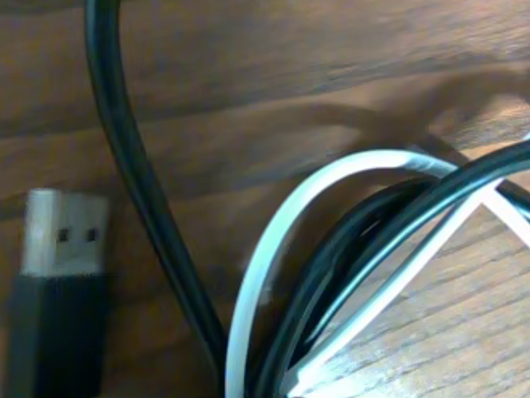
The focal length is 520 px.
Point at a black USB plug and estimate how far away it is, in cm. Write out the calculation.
Location: (58, 300)
Opposite edges: (7, 358), (101, 365)
Apparent size = √((101 - 7)² + (365 - 358)²) = 94 px
Actual size ≈ 1.5 cm
Depth = focal length × actual size / apparent size = 520 × 1.5 / 94 = 8.3 cm
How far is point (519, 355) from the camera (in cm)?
11.4
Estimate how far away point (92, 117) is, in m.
0.081
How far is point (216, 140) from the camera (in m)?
0.086
